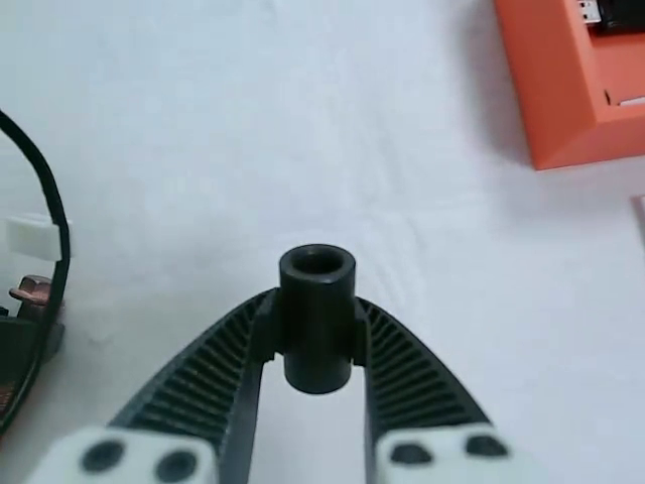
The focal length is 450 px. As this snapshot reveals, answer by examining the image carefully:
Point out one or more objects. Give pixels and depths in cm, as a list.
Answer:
- black sleeve (317,301): 11.9 cm
- orange tray (564,90): 17.9 cm

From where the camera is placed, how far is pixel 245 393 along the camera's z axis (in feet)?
0.324

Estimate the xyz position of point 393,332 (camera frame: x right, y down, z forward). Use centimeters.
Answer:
(1.6, 2.3, 11.6)

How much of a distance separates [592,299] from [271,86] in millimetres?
173

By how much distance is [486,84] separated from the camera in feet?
0.708

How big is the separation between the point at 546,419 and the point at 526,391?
0.013 meters

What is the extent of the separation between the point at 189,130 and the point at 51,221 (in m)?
0.074

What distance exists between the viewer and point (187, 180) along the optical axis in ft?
0.687

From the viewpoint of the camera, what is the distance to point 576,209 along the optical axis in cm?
20.3

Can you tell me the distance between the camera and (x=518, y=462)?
7.2cm

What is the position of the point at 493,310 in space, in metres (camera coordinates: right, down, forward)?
(0.070, 0.029, 0.195)

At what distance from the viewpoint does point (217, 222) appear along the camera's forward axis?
20.5cm

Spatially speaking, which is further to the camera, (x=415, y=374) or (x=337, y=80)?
(x=337, y=80)

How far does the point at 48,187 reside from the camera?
211mm

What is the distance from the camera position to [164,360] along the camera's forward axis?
195mm

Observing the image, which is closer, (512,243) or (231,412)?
(231,412)

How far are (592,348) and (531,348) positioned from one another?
25mm

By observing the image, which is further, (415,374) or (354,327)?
(354,327)
